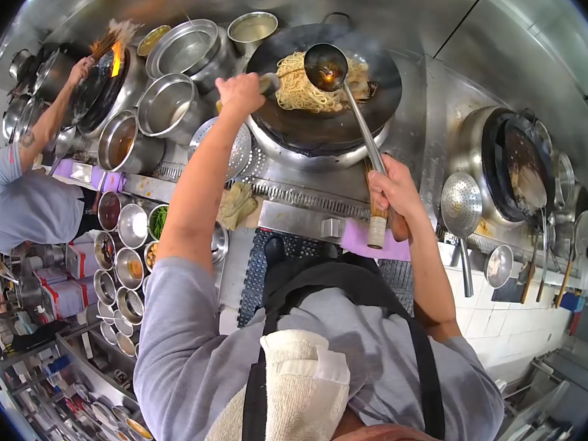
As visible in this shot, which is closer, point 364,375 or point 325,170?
point 364,375

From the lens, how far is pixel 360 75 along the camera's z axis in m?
0.571

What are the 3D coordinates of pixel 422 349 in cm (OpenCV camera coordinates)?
(16.2, 16.4, 22.0)

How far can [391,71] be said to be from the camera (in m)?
0.500

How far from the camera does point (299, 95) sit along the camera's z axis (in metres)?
0.592

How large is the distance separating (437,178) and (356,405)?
0.719 meters

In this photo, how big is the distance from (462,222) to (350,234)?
1.525 ft

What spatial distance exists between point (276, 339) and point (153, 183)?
747 mm

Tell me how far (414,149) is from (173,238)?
2.579 ft

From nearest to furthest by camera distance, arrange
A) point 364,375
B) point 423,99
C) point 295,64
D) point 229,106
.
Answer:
point 364,375 → point 229,106 → point 295,64 → point 423,99

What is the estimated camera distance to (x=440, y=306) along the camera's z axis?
1.147 feet

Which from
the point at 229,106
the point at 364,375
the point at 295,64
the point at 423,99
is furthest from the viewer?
the point at 423,99

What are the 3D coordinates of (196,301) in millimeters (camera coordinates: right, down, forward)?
(-120, 99, 249)

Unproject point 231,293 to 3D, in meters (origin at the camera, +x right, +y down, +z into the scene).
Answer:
(-0.416, 0.482, 1.415)

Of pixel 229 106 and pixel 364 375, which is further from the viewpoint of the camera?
pixel 229 106

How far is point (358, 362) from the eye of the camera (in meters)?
0.207

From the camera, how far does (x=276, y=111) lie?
574 millimetres

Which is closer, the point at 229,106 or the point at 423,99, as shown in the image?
the point at 229,106

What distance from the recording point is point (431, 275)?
1.172ft

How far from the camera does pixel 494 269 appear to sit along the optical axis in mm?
592

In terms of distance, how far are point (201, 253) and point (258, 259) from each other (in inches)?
42.69

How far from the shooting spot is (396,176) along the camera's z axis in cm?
37.2

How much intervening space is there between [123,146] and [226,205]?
52.7cm
